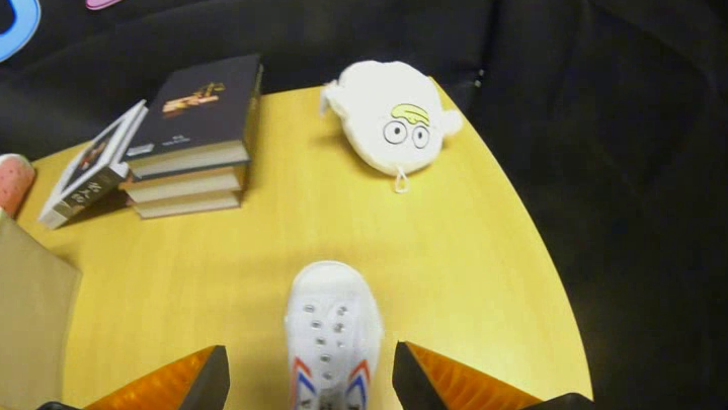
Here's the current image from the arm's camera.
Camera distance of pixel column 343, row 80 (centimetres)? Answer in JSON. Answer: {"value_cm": 45.7}
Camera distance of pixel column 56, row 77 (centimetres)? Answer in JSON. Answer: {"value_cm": 48.9}
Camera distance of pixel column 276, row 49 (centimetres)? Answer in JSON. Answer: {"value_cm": 68.0}
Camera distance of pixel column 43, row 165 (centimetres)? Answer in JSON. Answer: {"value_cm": 58.4}
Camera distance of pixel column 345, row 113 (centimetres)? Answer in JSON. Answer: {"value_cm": 41.7}
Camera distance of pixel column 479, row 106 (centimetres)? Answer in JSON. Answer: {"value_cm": 99.4}
